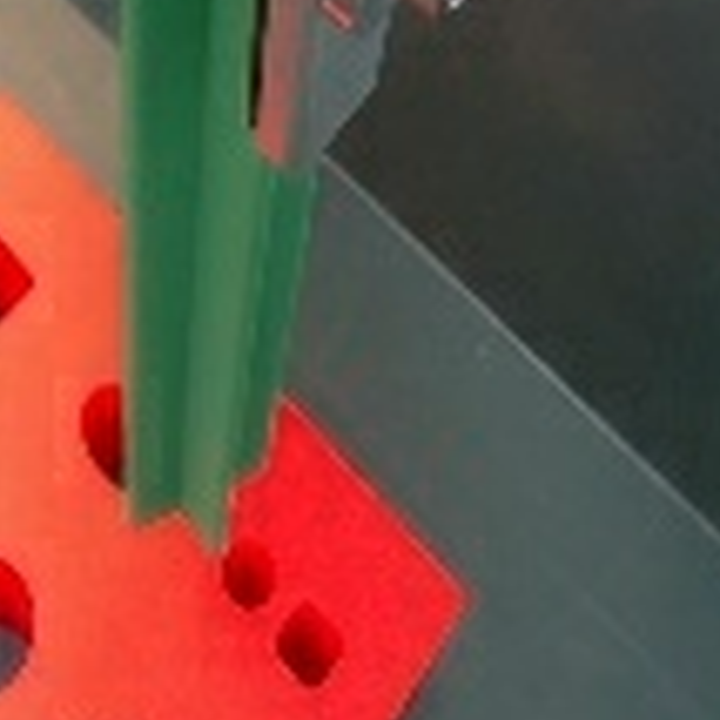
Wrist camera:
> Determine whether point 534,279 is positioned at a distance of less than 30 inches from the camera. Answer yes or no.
Yes
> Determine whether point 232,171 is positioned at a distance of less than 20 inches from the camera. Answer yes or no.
Yes
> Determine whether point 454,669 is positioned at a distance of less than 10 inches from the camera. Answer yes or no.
No
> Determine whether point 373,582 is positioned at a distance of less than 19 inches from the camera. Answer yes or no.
Yes
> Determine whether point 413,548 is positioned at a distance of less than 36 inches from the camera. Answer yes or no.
Yes
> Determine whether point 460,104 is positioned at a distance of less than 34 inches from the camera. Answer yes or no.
Yes
